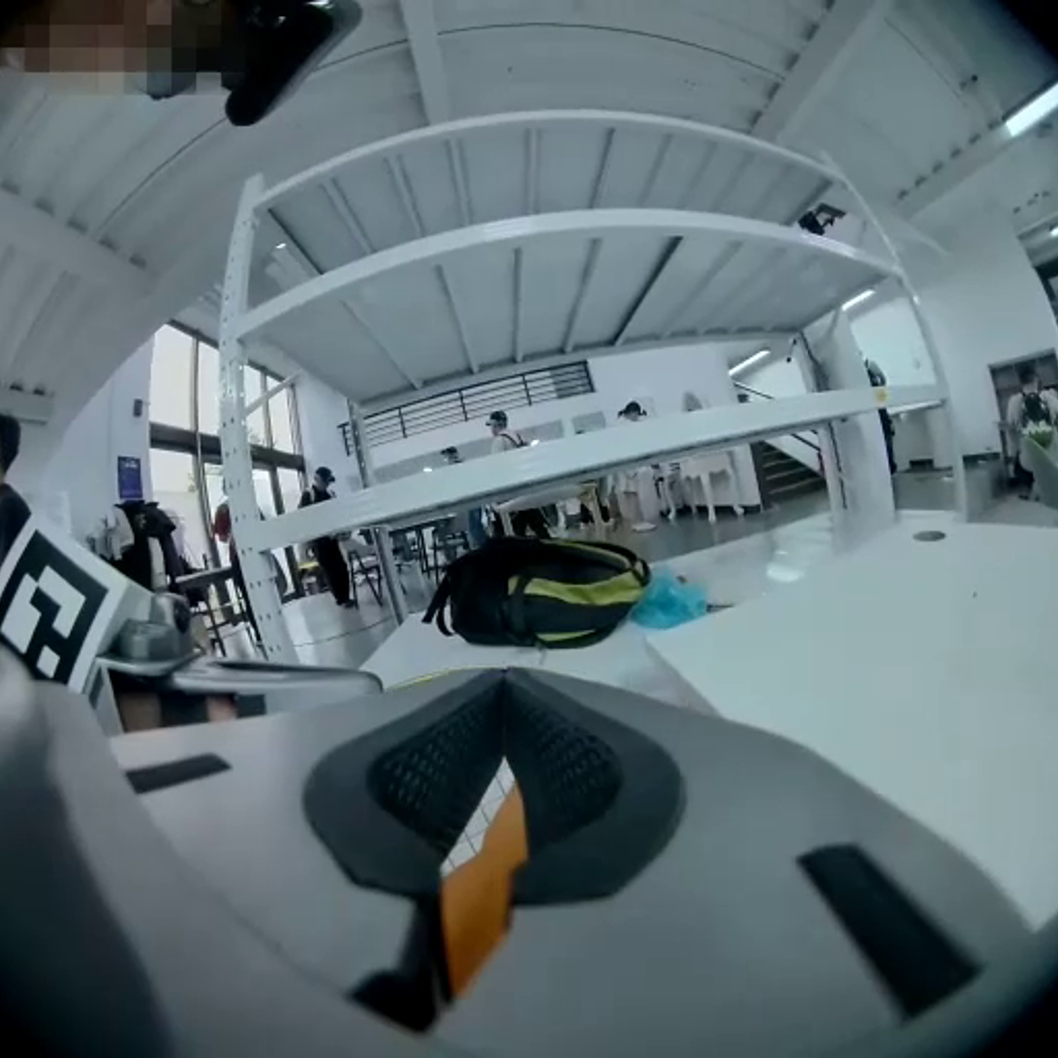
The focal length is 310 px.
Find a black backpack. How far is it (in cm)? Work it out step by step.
Pixel: (511, 594)
Edges: (438, 587), (638, 598)
Span in the image = √((638 − 438)² + (598 − 587)²) = 200 px
Real span ≈ 42.0 cm
Distance from the camera = focal length × real span / span in the image = 310 × 42.0 / 200 = 65.1 cm
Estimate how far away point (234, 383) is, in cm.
44.0
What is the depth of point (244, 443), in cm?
45.2
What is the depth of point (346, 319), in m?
0.550
